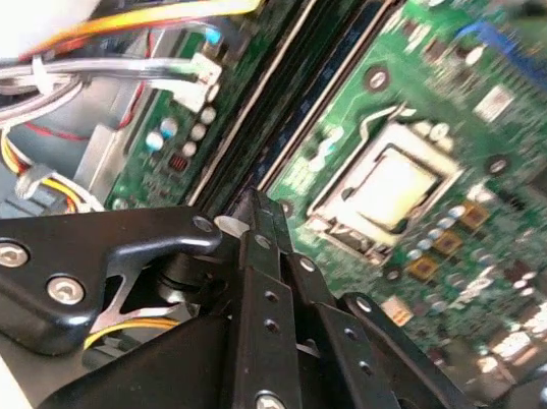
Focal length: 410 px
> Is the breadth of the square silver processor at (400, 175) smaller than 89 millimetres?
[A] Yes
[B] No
A
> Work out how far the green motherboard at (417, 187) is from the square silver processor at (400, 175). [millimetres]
11 millimetres.
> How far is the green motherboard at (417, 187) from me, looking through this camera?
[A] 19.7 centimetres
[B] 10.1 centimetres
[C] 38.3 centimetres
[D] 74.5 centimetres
A
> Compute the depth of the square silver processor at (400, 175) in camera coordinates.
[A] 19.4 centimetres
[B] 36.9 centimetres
A
